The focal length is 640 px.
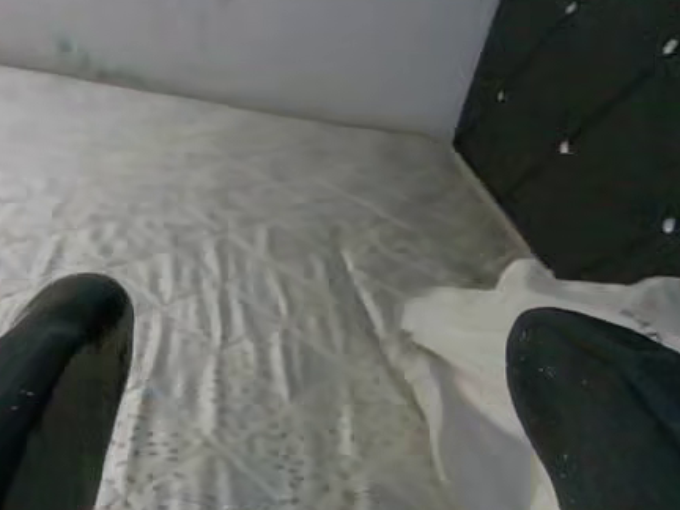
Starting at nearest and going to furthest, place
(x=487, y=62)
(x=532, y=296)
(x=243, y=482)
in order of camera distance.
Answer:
(x=243, y=482) → (x=532, y=296) → (x=487, y=62)

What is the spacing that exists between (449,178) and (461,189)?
43 mm

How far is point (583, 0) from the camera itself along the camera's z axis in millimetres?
1017

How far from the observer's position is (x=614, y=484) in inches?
3.04

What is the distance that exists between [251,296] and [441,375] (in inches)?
10.62

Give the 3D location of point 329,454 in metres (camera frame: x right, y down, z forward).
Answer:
(-0.010, 0.185, 0.590)

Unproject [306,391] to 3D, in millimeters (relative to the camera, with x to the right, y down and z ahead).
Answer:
(-35, 141, 654)

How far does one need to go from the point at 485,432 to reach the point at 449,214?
620 mm

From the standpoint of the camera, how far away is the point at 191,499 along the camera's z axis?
0.507 m

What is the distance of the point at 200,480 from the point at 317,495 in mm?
101

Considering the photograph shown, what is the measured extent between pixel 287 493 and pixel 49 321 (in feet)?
1.640

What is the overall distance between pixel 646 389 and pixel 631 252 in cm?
83.7

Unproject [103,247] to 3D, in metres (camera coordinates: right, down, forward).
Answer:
(-0.296, -0.009, 0.776)

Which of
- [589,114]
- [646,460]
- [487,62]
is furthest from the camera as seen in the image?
[487,62]

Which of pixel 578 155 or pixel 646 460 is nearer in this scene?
pixel 646 460

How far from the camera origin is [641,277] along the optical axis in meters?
0.820

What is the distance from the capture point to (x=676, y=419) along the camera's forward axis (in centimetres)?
6.9

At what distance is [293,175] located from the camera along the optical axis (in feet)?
3.587

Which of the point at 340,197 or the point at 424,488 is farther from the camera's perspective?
the point at 340,197

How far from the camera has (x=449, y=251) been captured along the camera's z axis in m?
0.993

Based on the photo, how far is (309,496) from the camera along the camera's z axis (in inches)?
21.31

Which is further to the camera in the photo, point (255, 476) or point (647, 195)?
point (647, 195)

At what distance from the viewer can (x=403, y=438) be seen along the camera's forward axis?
635 millimetres
